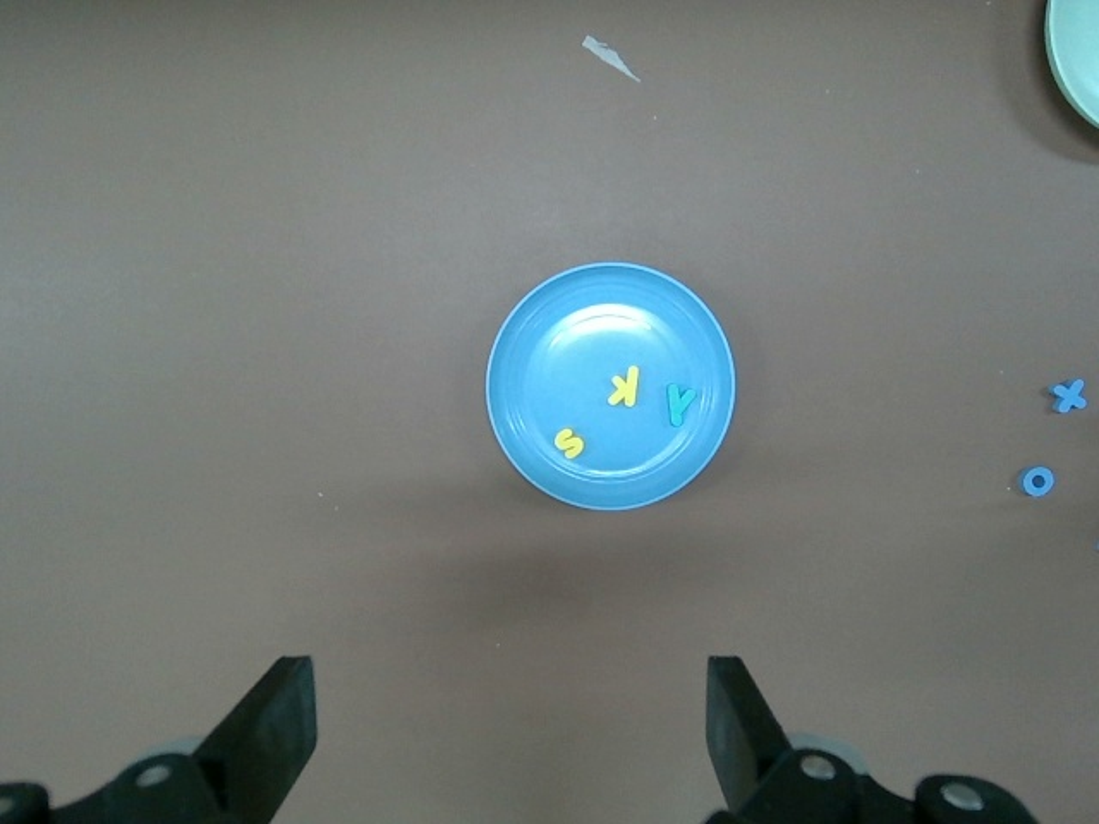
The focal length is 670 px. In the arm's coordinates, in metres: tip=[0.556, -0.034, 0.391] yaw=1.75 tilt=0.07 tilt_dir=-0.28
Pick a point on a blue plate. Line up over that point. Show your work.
Blue plate: at (612, 376)
Where the gripper would land: (557, 423)
Gap right in the image ≈ 0.045 m
Gap up in the image ≈ 0.038 m
Image right, in the arm's axes = (cos(yaw), sin(yaw)) = (cos(1.75), sin(1.75)) = (-0.178, 0.984)
Image up, in the arm's axes = (-sin(yaw), cos(yaw)) = (-0.984, -0.178)
Move = gap right * image right + gap up * image up = 0.045 * (-0.178, 0.984) + 0.038 * (-0.984, -0.178) = (-0.045, 0.038) m
Target = tip + move = (0.556, -0.034) + (-0.045, 0.038) = (0.511, 0.004) m
Distance to move = sqrt((-0.045)^2 + 0.038^2) = 0.059 m
Lined up before the move (within 0.02 m)? 0.059 >= 0.02, so no
